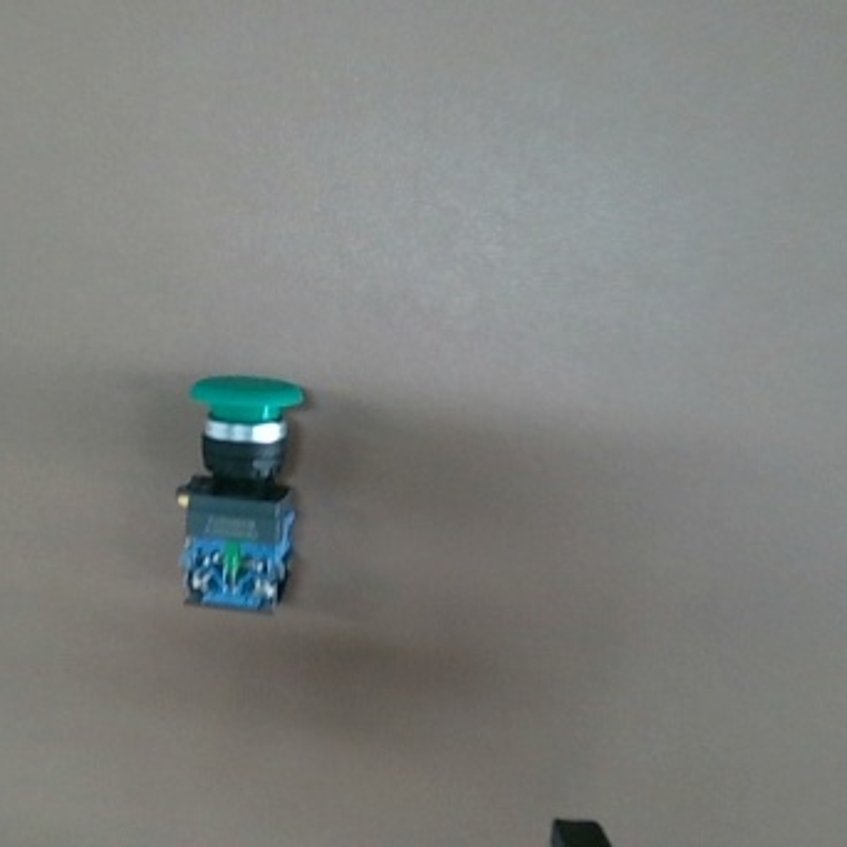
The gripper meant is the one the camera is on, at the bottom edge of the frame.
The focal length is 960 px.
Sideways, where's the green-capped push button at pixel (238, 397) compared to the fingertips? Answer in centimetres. It's 2.1 cm to the left.
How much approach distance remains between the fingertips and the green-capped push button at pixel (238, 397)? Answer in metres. That'd be 0.160 m.
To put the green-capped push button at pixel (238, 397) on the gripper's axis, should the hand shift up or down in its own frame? Go up.
